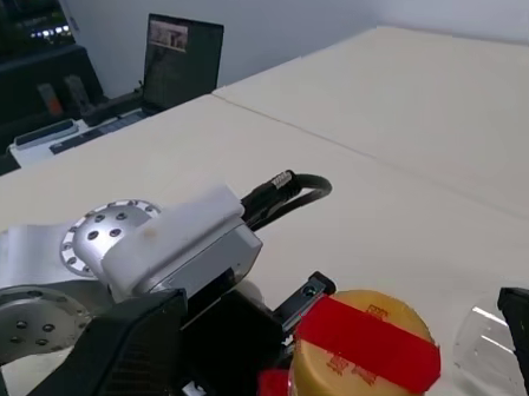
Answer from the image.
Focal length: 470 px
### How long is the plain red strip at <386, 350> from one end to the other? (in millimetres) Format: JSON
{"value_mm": 31}

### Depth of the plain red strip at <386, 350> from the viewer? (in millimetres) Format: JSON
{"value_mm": 98}

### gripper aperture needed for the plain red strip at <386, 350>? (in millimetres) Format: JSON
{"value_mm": 11}

